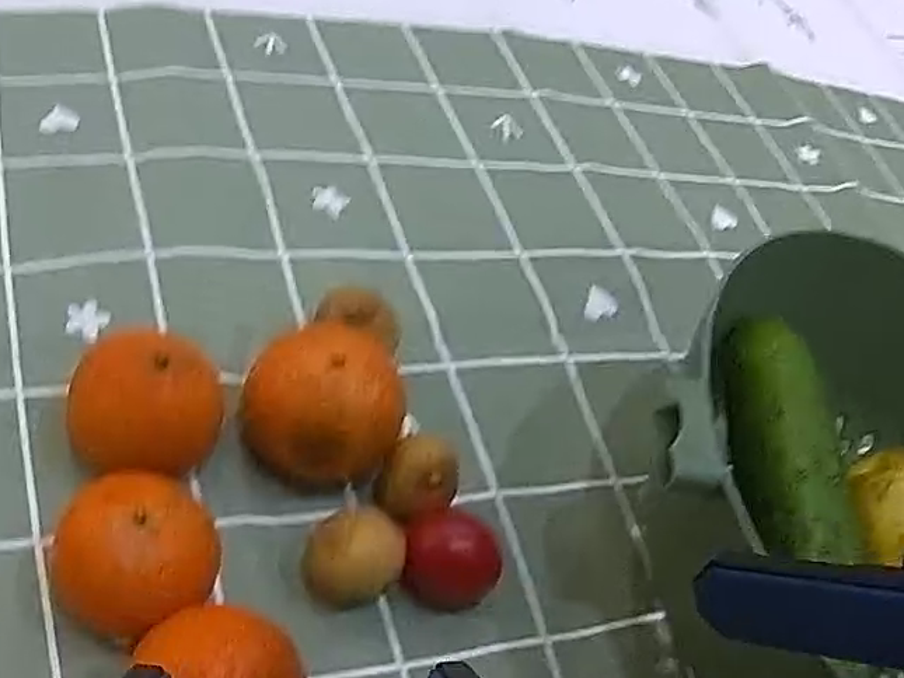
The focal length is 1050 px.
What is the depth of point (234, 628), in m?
0.25
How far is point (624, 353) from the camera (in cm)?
37.8
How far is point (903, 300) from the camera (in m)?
0.34
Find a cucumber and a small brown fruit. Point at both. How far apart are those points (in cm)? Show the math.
Cucumber: at (786, 461), depth ~ 29.8 cm
Small brown fruit: at (351, 556), depth ~ 28.3 cm
Gap in the image plane ~ 13.8 cm
Depth gap = 29.8 - 28.3 = 1.5 cm
Straight-line distance = sqrt(gap in the image plane**2 + depth gap**2) = sqrt(13.8**2 + 1.5**2) = 13.9 cm
